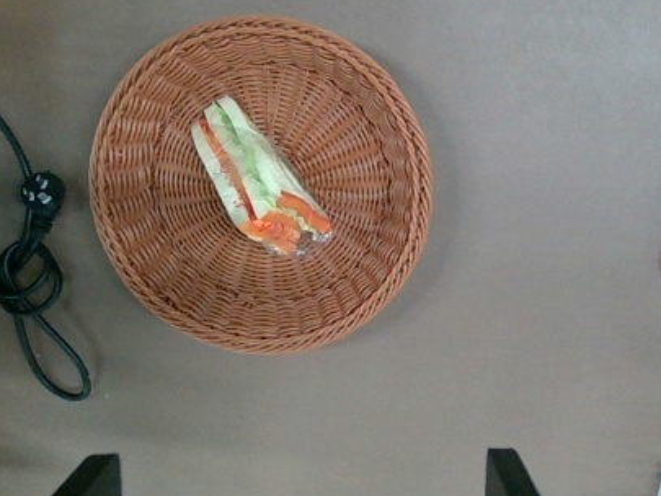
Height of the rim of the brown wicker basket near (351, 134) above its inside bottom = 1.7 in
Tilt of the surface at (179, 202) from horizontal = 2°
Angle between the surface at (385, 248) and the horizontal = 53°
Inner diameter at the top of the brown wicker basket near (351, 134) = 10.8 in
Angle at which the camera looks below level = 75°
